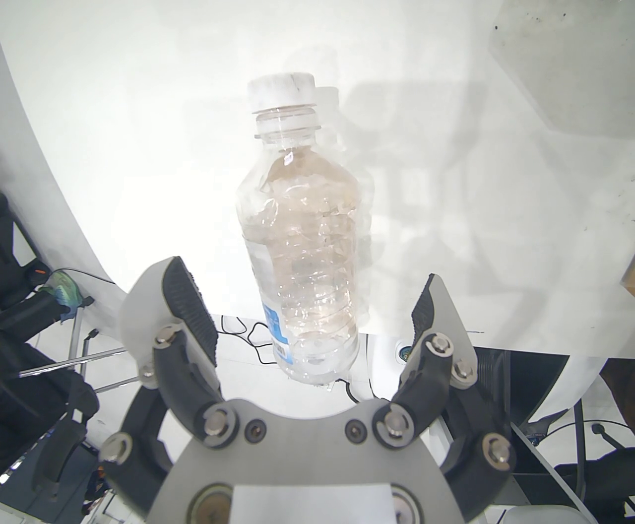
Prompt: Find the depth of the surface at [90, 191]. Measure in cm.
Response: 20.0 centimeters

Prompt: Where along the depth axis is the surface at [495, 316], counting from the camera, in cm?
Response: 18.0 centimeters

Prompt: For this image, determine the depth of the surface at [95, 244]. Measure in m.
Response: 0.234 meters

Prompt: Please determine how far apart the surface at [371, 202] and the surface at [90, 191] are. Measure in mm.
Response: 242 millimeters

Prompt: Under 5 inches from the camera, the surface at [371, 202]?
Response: no

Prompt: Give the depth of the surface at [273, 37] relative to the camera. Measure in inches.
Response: 4.6 inches

